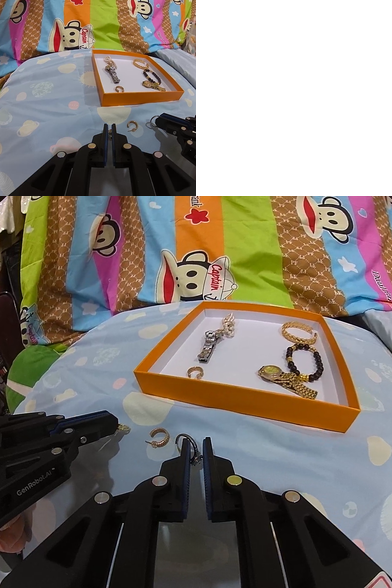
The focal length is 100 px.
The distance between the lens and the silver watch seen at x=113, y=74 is 0.228 meters.
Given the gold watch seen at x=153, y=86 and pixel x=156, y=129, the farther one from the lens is the gold watch seen at x=153, y=86.
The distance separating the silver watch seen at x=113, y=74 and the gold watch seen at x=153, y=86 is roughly 0.102 meters.
